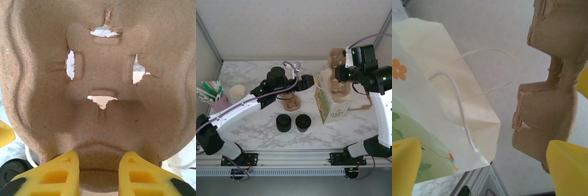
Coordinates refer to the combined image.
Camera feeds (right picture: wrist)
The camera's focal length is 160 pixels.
The carrier near (549, 114) closer than 10 cm to the fingertips? Format: JSON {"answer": true}
